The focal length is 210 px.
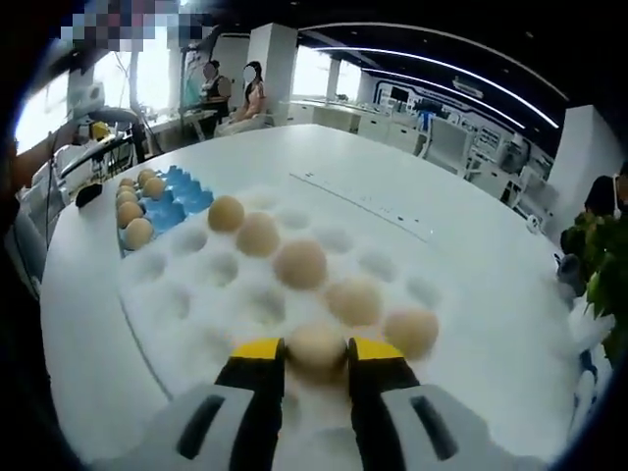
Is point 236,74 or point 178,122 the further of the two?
point 236,74

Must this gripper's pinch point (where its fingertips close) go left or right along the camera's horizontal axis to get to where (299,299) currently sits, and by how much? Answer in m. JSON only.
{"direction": "left", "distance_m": 0.024}

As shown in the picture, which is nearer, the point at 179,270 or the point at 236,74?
the point at 179,270

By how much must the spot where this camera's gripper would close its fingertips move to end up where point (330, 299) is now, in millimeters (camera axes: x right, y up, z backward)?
(-2, 12, -20)

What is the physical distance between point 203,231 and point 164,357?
13.4cm

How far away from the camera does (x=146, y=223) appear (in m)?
0.17

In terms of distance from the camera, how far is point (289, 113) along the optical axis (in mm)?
2896

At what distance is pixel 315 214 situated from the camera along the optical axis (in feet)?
0.79

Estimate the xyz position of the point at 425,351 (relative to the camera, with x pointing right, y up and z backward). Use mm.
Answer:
(76, -78, -115)

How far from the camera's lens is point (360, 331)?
131 millimetres

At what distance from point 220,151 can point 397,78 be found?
788.8 cm

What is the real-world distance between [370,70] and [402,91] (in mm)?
2372

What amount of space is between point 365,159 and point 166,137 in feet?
6.85

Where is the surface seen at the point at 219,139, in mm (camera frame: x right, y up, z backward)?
(-339, 350, -597)

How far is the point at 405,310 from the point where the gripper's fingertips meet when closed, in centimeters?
5.4

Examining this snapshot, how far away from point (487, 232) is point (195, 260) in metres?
0.52

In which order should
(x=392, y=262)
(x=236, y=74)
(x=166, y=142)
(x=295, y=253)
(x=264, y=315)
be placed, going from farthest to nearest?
(x=236, y=74)
(x=166, y=142)
(x=392, y=262)
(x=295, y=253)
(x=264, y=315)

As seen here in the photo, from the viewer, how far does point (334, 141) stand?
0.66 meters

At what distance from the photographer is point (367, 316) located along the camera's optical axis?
0.447ft

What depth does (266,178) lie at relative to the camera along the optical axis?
37.4 centimetres

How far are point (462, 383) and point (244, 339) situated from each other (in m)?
0.20

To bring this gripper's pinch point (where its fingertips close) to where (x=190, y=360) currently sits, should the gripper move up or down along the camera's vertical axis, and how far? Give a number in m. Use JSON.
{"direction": "down", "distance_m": 0.024}

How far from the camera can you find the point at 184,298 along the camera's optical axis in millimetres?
133

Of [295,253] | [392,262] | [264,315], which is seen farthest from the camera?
[392,262]

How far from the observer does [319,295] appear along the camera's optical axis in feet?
0.49

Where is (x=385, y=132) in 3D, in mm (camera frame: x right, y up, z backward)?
(826, 1307, -2162)

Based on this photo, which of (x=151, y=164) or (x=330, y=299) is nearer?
(x=330, y=299)
